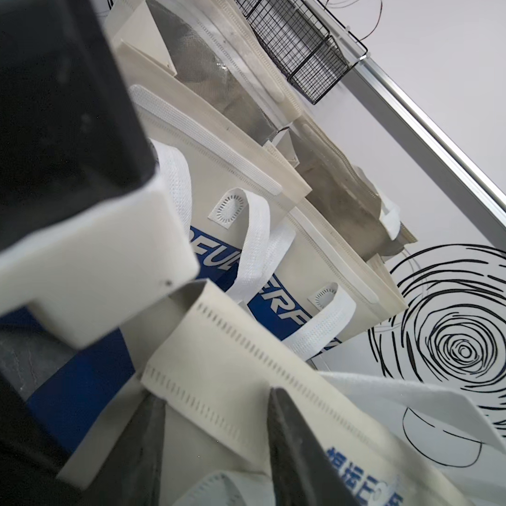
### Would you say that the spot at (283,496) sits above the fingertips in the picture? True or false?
false

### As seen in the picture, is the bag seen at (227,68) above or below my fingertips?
above

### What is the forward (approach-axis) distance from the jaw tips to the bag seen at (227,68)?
10.5 in

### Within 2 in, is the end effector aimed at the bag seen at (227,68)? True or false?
false

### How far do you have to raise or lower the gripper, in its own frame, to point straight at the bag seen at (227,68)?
up by 3.1 in

